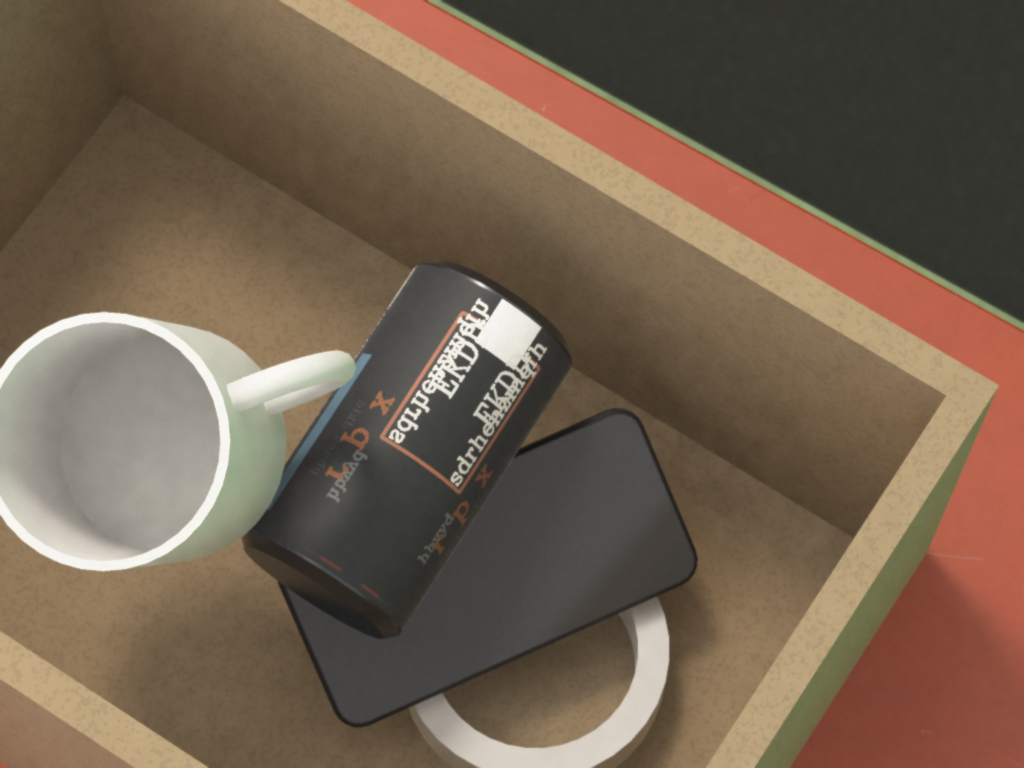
[request] Find the depth of the phone @ [519, 571]. (in inches)
[reply] 43.1 inches
[request] Please compute the straight-line distance between the can @ [409, 447] and the phone @ [519, 571]. (in inches)
[reply] 3.4 inches
[request] distance from point [333, 697] to the mug @ [144, 439], in inches?
[reply] 4.8 inches
[request] Can you see whether point [878, 505] or point [14, 197] is farther from the camera?
[reply] point [14, 197]
